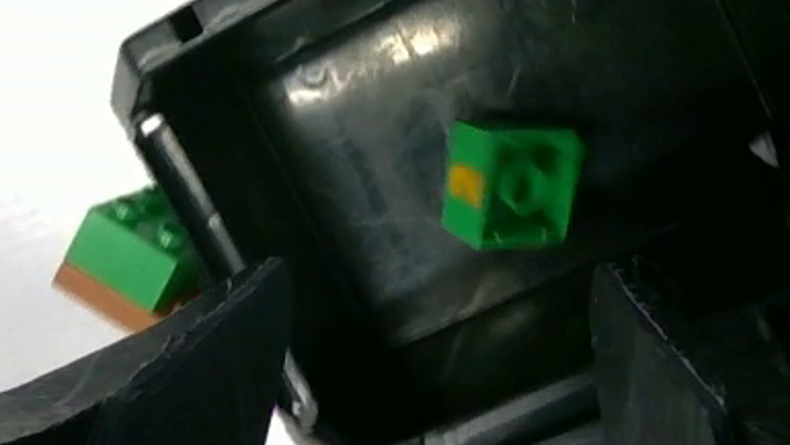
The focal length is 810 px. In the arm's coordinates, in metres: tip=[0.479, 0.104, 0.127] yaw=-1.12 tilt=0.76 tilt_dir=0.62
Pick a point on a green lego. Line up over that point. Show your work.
Green lego: at (511, 177)
Going straight down, the gripper lands at: (491, 215)
Error right in the image ≈ 0.005 m
Error up in the image ≈ 0.010 m
Image right, in the arm's axes = (cos(yaw), sin(yaw)) = (cos(-1.12), sin(-1.12)) = (0.436, -0.900)
Image up, in the arm's axes = (-sin(yaw), cos(yaw)) = (0.900, 0.436)
Move = error right × image right + error up × image up = 0.005 × (0.436, -0.900) + 0.010 × (0.900, 0.436) = (0.011, 0.000) m
Target = tip + move = (0.479, 0.104) + (0.011, 0.000) = (0.490, 0.104) m
Length of the move = √(0.011² + 0.000²) = 0.011 m
Lined up before moving (within 0.02 m)? 0.011 < 0.02, so yes
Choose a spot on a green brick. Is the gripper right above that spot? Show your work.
Green brick: at (132, 247)
Going straight down, the gripper lands at: (491, 215)
Error right in the image ≈ -0.107 m
Error up in the image ≈ -0.013 m
Image right, in the arm's axes = (cos(yaw), sin(yaw)) = (cos(-1.12), sin(-1.12)) = (0.436, -0.900)
Image up, in the arm's axes = (-sin(yaw), cos(yaw)) = (0.900, 0.436)
Move = error right × image right + error up × image up = -0.107 × (0.436, -0.900) + (-0.013) × (0.900, 0.436) = (-0.058, 0.091) m
Target = tip + move = (0.479, 0.104) + (-0.058, 0.091) = (0.421, 0.195) m
Length of the move = √((-0.058)² + 0.091²) = 0.108 m
Lined up (within 0.02 m)? 0.108 ≥ 0.02, so no
